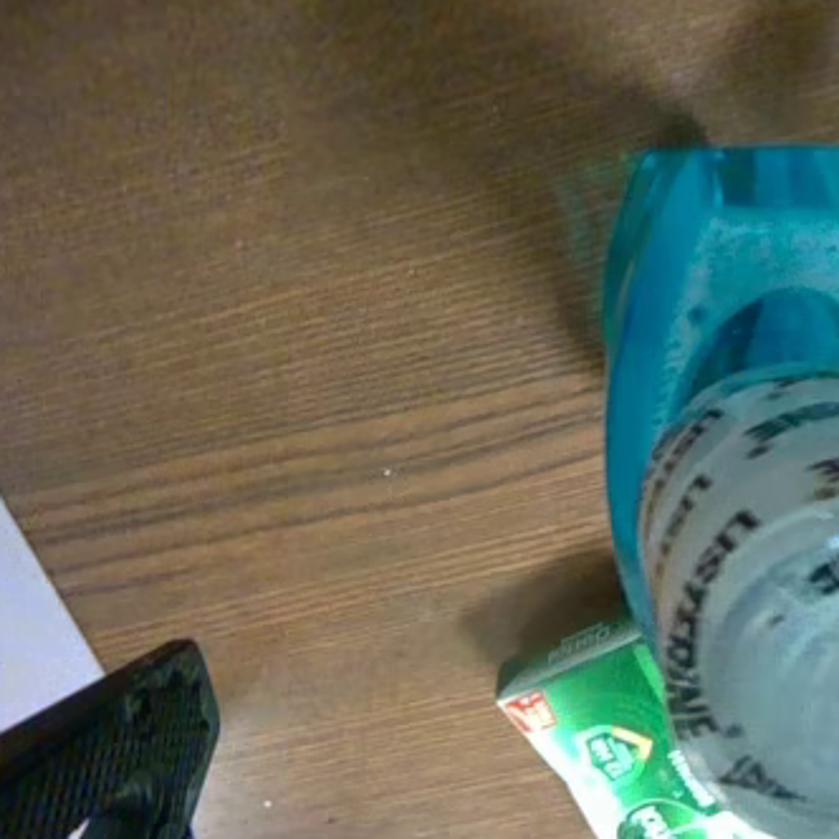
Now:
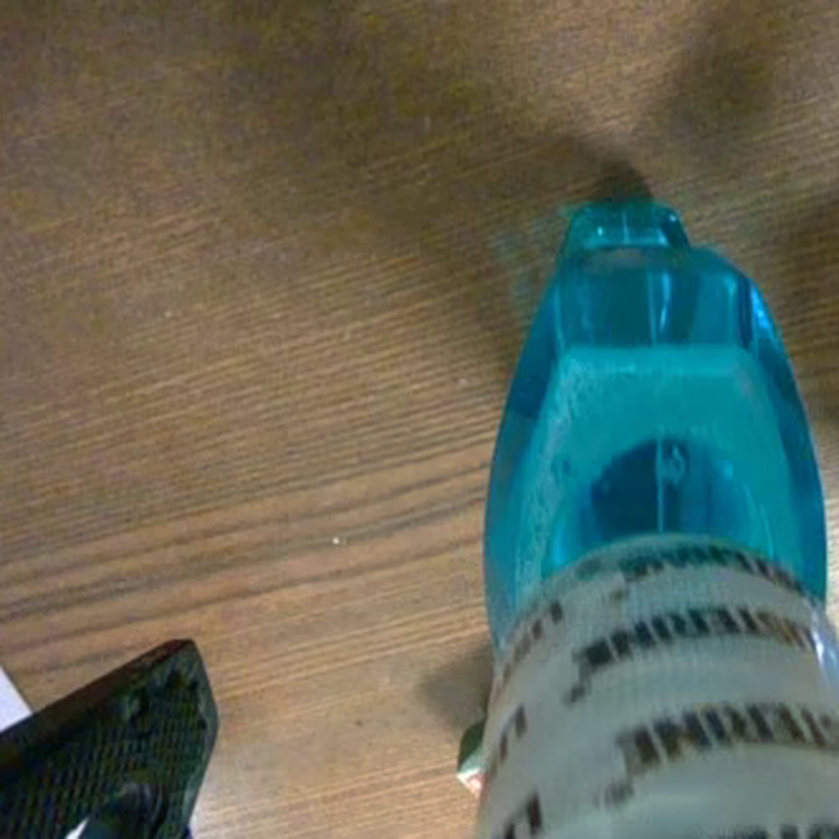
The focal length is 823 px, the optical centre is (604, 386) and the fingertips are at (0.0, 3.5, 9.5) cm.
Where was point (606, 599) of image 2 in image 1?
[761, 399]
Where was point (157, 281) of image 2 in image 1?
[231, 211]
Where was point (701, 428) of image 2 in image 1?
[824, 281]
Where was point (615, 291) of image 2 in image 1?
[744, 164]
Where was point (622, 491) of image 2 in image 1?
[753, 334]
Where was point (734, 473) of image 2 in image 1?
out of view
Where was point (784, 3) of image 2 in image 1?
out of view
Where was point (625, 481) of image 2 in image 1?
[754, 327]
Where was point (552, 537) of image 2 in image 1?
[684, 378]
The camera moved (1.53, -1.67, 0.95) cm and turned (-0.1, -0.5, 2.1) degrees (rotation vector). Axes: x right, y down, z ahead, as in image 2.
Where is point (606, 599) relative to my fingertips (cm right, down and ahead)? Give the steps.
Match in image 1: (761, 399)
Lens distortion: small
With the camera's turn undone = (761, 399) rotated by (0.1, 0.5, -2.1) degrees = (769, 392)
Shift in y = 392 − 599 = -207 px
Pixels from centre = 392 − 386 = 6 px
Depth = (focal length × move down − pixels from centre × move ahead) / shift = (823 × (-1.67) − 6 × 0.95) / (-207) = (-1374.41 − 5.7) / (-207) = -1380.11 / (-207) = 6.7 cm
Right of the camera = (x − centre x) × depth / focal length = (606 − 604) × 6.7 / 823 = 0.0 cm
Down from the camera = (y − centre y) × depth / focal length = (599 − 386) × 6.7 / 823 = 1.7 cm
Offset = (right, down, depth) − fingertips = (0.0, 1.7, 6.7) − (0.0, 3.5, 9.5) = (0.0, -1.8, -2.8) cm
Between the fingers? no
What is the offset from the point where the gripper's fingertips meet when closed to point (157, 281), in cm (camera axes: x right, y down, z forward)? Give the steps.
Match in image 1: (231, 211)
Lens distortion: small
With the camera's turn undone = (231, 211) rotated by (0.1, 0.5, -2.1) degrees = (233, 224)
Shift in x = 233 − 157 = 76 px
Pixels from centre = 233 − 604 = -371 px
Depth = (focal length × move right − pixels from centre × move ahead) / shift = (823 × 1.53 − (-371) × 0.95) / 76 = (1259.19 − (-352.45)) / 76 = 1611.64 / 76 = 21.2 cm
Right of the camera = (x − centre x) × depth / focal length = (157 − 604) × 21.2 / 823 = -11.5 cm
Down from the camera = (y − centre y) × depth / focal length = (281 − 386) × 21.2 / 823 = -2.7 cm
Offset = (right, down, depth) − fingertips = (-11.5, -2.7, 21.2) − (0.0, 3.5, 9.5) = (-11.5, -6.2, 11.7) cm
Between the fingers? no
